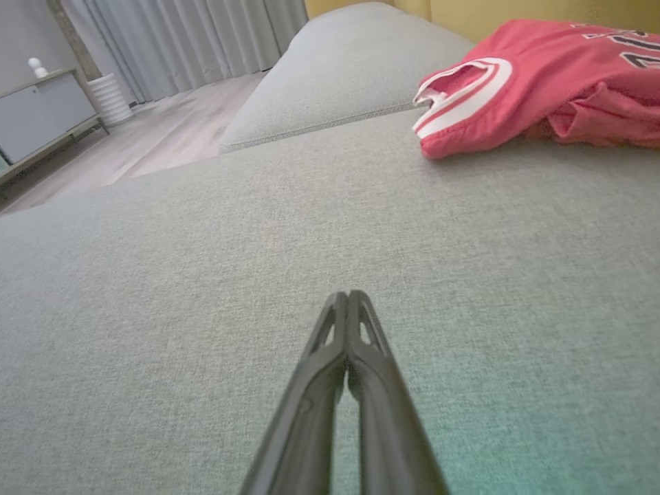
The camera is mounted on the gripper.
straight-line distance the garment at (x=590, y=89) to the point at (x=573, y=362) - 17.0cm
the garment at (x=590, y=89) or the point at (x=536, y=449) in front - The point at (x=536, y=449)
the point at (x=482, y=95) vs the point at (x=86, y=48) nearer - The point at (x=482, y=95)
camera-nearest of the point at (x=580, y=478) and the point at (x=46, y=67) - The point at (x=580, y=478)
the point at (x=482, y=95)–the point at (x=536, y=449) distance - 21.2cm
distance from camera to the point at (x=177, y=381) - 15.9cm
